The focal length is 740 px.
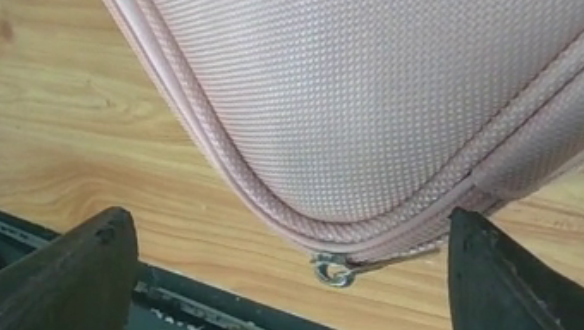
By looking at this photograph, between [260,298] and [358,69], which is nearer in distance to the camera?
[358,69]

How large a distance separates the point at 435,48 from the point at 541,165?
0.101 feet

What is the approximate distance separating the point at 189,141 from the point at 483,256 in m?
0.24

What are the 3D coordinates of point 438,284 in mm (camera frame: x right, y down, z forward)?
(52, 42, 262)

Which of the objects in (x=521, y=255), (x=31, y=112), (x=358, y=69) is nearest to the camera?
(x=521, y=255)

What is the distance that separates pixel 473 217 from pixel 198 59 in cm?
7.8

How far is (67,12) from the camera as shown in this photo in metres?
0.38

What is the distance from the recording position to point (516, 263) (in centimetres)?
10.8

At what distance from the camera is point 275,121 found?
160mm

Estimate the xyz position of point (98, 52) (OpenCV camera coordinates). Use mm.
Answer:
(-96, -56, 367)

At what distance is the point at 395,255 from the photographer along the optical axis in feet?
0.53

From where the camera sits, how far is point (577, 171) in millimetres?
216

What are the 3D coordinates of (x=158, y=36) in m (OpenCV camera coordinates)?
(-0.033, -0.032, 0.185)

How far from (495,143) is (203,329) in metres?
0.26

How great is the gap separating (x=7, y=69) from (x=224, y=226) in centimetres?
18.7

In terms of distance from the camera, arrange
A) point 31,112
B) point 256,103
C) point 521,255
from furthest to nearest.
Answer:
point 31,112, point 256,103, point 521,255

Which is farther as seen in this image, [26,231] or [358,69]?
[26,231]

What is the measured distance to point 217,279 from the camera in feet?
1.13

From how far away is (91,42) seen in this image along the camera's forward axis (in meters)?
0.37

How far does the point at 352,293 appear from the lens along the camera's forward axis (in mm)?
290

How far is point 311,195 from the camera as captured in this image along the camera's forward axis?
0.16m

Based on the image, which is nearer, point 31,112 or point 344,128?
point 344,128

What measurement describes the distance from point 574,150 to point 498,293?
0.05 m
